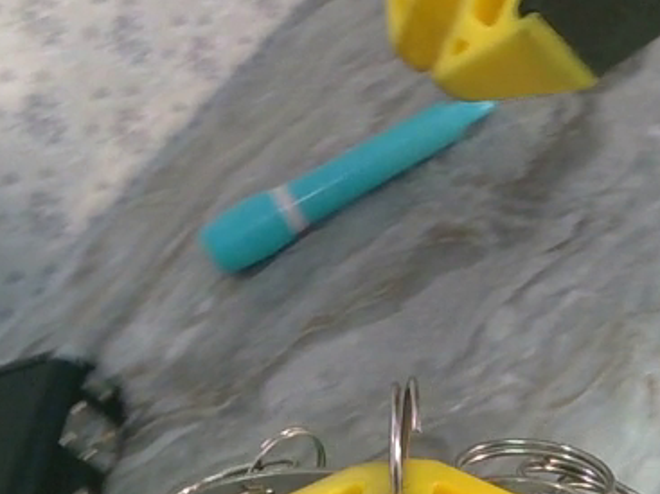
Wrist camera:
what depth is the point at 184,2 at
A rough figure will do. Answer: 73cm.
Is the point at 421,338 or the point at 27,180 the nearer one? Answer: The point at 421,338.
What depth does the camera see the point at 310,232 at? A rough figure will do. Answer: Around 52cm.
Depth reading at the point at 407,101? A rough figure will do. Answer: Roughly 59cm from the viewpoint.
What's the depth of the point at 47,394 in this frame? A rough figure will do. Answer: It's roughly 42cm from the lens.
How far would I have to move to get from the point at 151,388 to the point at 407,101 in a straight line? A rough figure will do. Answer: Roughly 30cm.
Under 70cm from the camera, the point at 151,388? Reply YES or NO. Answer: YES
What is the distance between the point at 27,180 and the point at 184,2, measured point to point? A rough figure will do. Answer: The distance is about 24cm.
